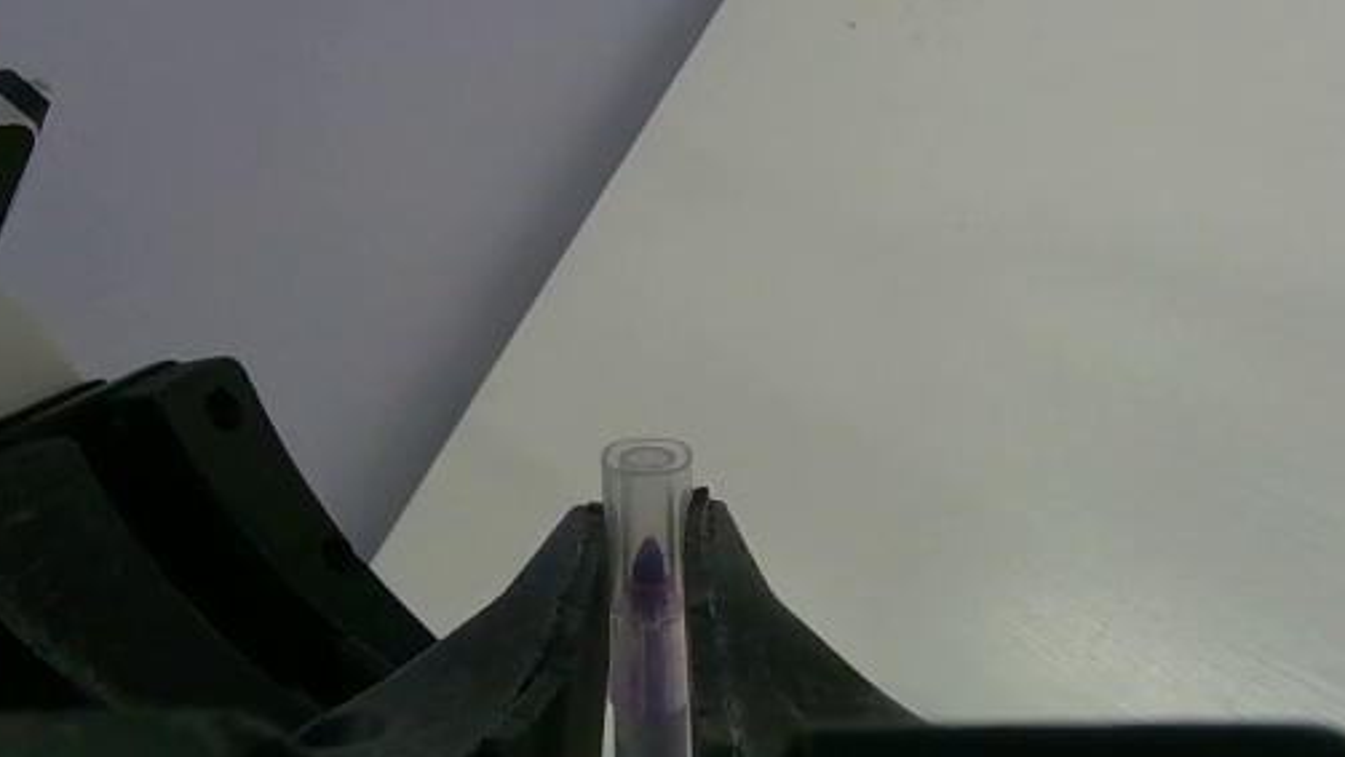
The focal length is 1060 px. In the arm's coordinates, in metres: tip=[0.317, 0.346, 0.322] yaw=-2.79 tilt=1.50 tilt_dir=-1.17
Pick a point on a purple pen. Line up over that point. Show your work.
Purple pen: at (645, 474)
Spot straight below the gripper: (652, 526)
Offset right in the image ≈ 0.006 m
Offset up in the image ≈ 0.001 m
Image right, in the arm's axes = (cos(yaw), sin(yaw)) = (cos(-2.79), sin(-2.79)) = (-0.939, -0.344)
Image up, in the arm's axes = (-sin(yaw), cos(yaw)) = (0.344, -0.939)
Move = offset right × image right + offset up × image up = 0.006 × (-0.939, -0.344) + 0.001 × (0.344, -0.939) = (-0.005, -0.003) m
New position = tip + move = (0.317, 0.346) + (-0.005, -0.003) = (0.312, 0.343) m
Distance to move = √((-0.005)² + (-0.003)²) = 0.006 m
Lined up to begin with (within 0.02 m)? 0.006 < 0.02, so yes
